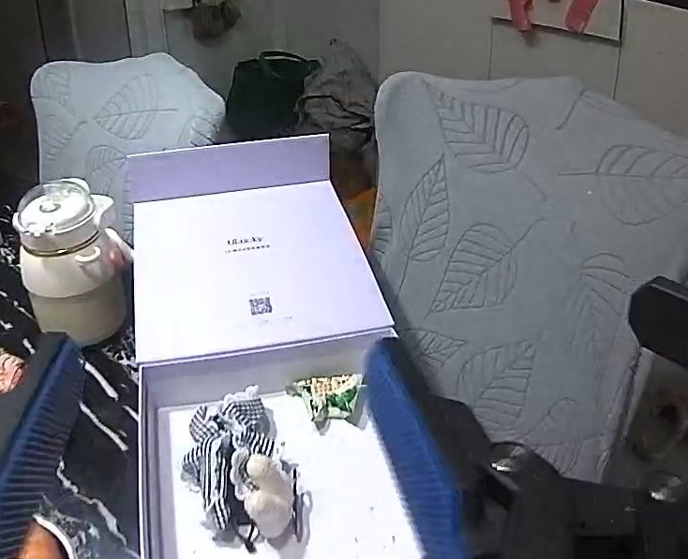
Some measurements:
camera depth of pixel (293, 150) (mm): 618
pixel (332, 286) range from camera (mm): 531
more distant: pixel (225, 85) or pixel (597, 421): pixel (225, 85)
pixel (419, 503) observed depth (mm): 86
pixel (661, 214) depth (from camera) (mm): 561
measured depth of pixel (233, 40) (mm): 2136
